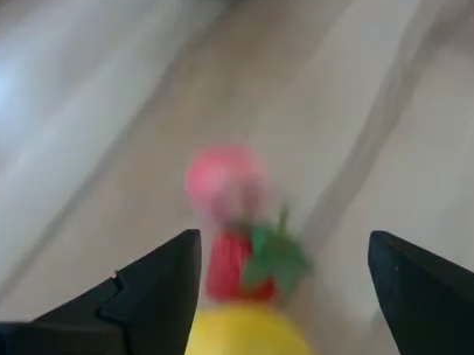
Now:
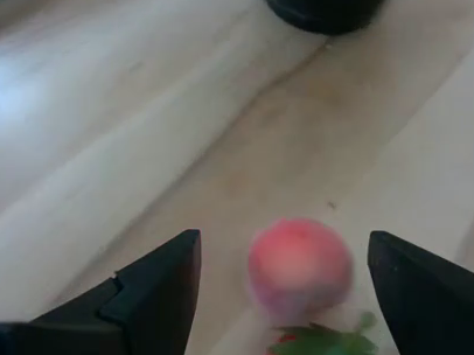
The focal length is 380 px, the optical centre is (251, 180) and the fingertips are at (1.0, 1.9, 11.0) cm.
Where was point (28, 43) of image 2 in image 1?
out of view
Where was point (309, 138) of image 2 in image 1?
[226, 82]
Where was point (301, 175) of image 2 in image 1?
[221, 114]
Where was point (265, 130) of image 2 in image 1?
[190, 81]
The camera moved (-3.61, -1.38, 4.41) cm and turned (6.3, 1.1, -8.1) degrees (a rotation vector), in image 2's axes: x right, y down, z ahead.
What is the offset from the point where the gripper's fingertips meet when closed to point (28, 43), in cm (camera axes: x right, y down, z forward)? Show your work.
Match in image 1: out of view, so can't triangulate
Estimated depth ≈ 17.4 cm
Right of the camera ≈ -10.4 cm
Down from the camera ≈ -6.3 cm
From the fingertips = (right, down, depth) - fingertips = (-10.4, -6.3, 17.4) - (1.0, 1.9, 11.0) = (-11.4, -8.2, 6.4) cm
Would the fingertips close on that exact spot? no
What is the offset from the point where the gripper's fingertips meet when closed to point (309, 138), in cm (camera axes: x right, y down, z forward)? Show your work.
Match in image 1: (226, 82)
Lens distortion: small
Corrected for the turn = (226, 82) rotated by (-6.3, -1.1, 8.1) degrees = (230, 122)
Shift in x = 230 - 309 = -79 px
Pixels from centre = 230 - 251 = -21 px
Depth = (focal length * move right - pixels from centre * move ahead) / shift = (380 * (-3.61) - (-21) * 4.41) / (-79) = (-1371.8 - (-92.61)) / (-79) = -1279.19 / (-79) = 16.2 cm
Right of the camera = (x - centre x) * depth / focal length = (309 - 251) * 16.2 / 380 = 2.5 cm
Down from the camera = (y - centre y) * depth / focal length = (138 - 180) * 16.2 / 380 = -1.8 cm
From the fingertips = (right, down, depth) - fingertips = (2.5, -1.8, 16.2) - (1.0, 1.9, 11.0) = (1.5, -3.7, 5.2) cm
Would the fingertips close on that exact spot? no
